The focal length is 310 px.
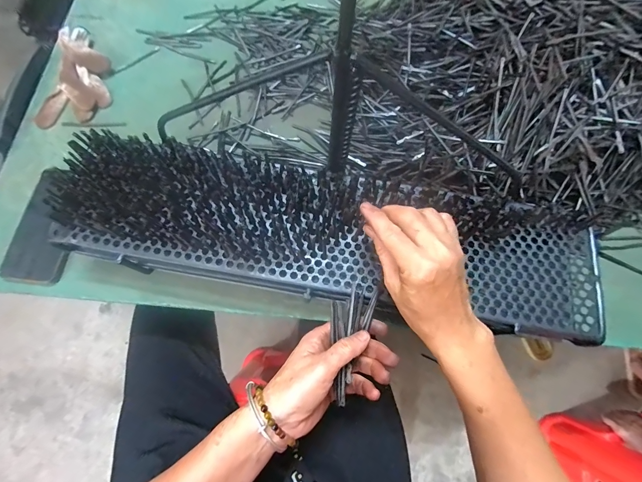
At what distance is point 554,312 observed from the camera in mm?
316

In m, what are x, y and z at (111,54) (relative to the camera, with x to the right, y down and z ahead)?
(-0.351, -0.313, 0.513)

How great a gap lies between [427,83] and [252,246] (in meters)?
0.34

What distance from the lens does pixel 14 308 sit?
0.99m

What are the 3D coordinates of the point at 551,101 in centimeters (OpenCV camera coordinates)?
(28.5, -17.2, 37.8)

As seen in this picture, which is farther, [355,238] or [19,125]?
[19,125]

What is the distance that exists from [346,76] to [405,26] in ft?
0.99

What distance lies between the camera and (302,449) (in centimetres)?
38.5

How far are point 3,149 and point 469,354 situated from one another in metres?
0.69

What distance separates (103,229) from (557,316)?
0.49m

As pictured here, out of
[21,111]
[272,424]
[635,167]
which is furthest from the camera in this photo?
[21,111]

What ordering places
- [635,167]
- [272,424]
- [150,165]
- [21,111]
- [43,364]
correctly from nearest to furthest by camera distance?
[272,424], [150,165], [635,167], [21,111], [43,364]

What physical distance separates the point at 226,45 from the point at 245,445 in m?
0.59

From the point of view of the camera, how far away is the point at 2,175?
1.478ft

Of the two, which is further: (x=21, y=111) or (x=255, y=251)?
(x=21, y=111)

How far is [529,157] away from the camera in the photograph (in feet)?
1.26

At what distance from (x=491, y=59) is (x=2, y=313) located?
1.47m

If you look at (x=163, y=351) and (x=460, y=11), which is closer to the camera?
(x=460, y=11)

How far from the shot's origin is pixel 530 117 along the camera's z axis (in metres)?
0.39

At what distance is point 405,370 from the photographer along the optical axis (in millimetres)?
916

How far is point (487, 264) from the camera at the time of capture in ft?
1.09

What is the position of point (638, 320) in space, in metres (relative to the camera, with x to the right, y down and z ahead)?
(0.428, 0.108, 0.412)

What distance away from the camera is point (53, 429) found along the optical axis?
2.972 feet
